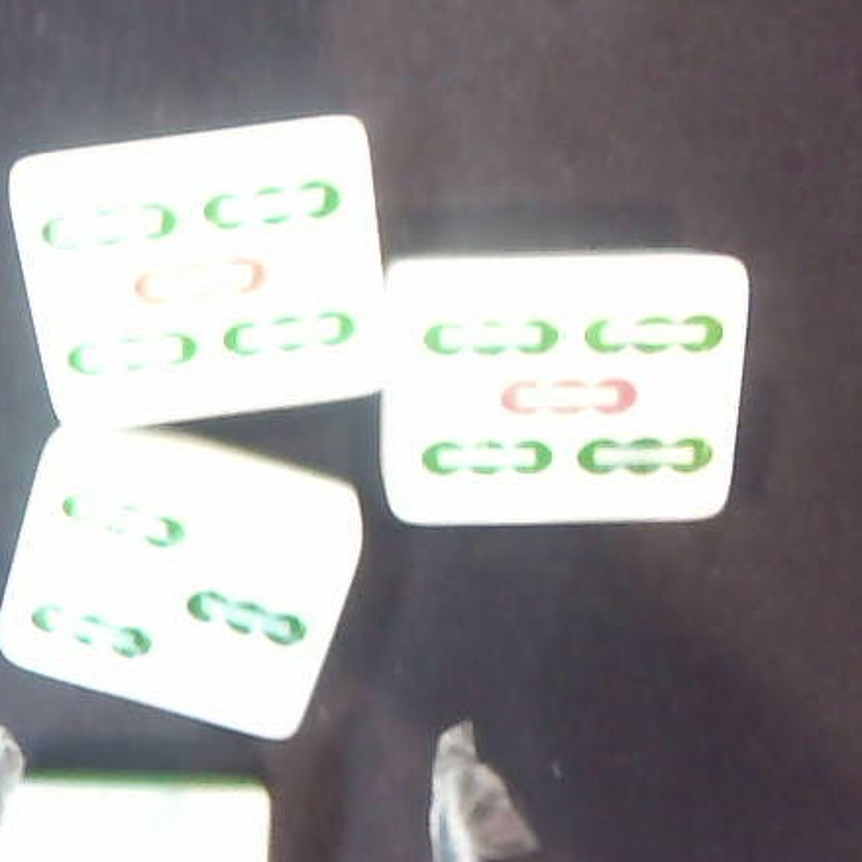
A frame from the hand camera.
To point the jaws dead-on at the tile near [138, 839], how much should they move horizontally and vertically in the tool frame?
Slide 18 millimeters left and 54 millimeters down.

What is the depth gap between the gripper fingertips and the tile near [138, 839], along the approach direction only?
32 millimeters ahead.

